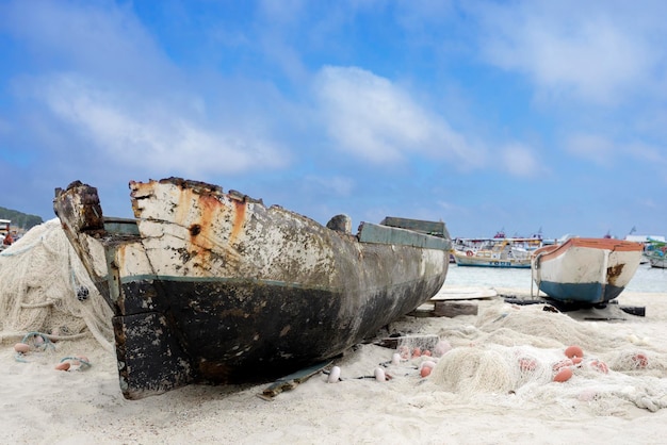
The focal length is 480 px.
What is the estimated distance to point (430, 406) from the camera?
3193mm

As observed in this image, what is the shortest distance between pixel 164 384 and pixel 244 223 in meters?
1.24

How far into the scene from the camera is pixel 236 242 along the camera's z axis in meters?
3.00

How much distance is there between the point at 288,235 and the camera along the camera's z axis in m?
3.28

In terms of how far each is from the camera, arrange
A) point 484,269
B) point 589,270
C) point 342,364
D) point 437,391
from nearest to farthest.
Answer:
point 437,391 < point 342,364 < point 589,270 < point 484,269

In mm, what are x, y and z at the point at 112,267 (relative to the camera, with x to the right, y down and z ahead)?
(-1378, 282, 2977)

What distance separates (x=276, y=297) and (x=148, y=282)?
81 centimetres

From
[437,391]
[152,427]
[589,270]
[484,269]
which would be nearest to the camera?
[152,427]

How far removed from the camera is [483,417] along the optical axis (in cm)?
295

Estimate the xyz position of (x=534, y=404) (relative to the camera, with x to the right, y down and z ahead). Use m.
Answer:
(1.33, 1.20, 3.17)

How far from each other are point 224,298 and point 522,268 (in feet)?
142

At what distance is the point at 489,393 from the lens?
3.40m

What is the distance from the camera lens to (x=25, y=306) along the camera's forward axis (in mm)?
5551

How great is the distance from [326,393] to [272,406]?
0.47m

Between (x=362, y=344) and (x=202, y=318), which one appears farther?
(x=362, y=344)

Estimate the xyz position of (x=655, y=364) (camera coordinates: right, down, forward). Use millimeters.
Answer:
(2831, 1249, 4195)

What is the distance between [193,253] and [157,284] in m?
0.32

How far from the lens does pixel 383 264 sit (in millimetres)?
4492

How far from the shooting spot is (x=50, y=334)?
17.6 feet

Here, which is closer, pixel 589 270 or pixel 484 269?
pixel 589 270

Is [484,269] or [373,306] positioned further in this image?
[484,269]

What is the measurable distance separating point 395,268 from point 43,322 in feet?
13.4

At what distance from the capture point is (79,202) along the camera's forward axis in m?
3.22
